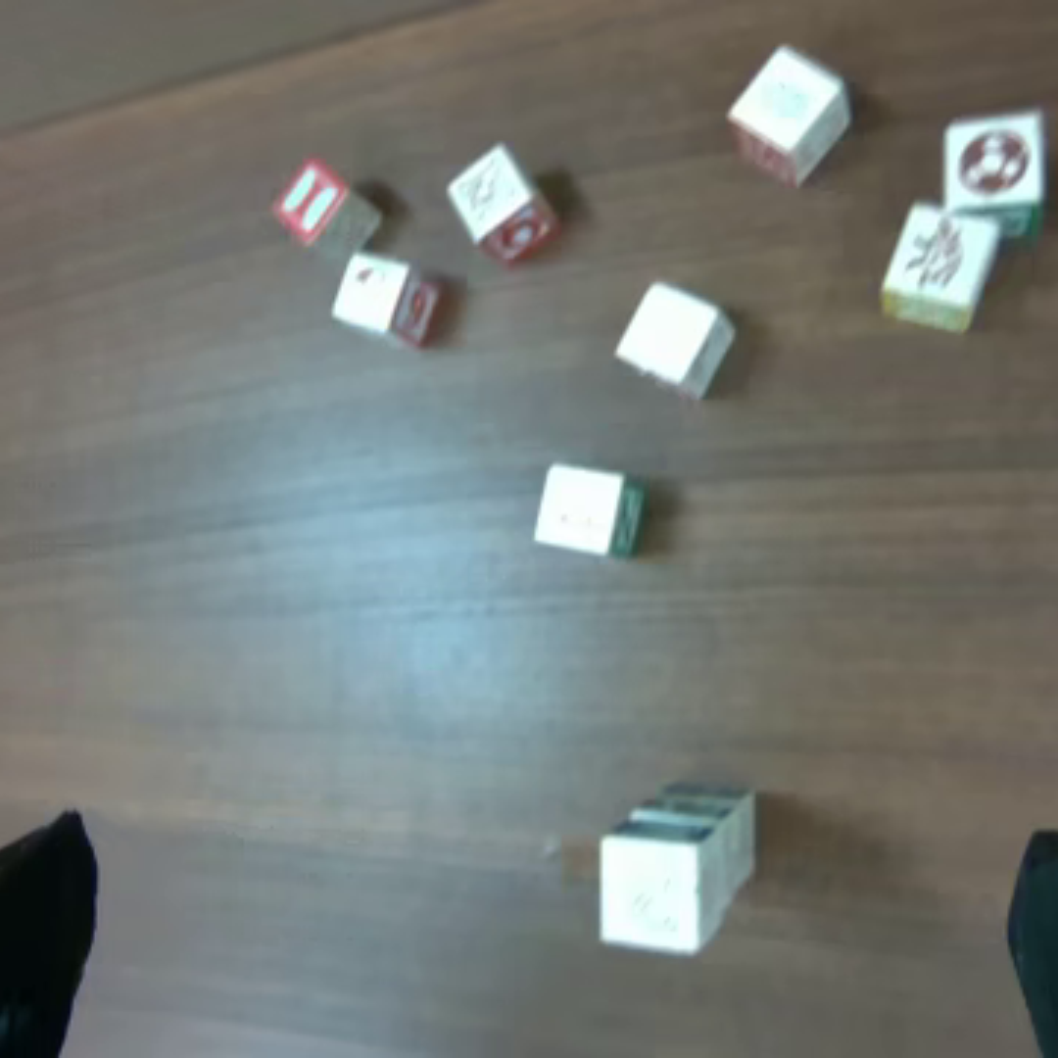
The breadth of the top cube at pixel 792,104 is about 0.039 meters.
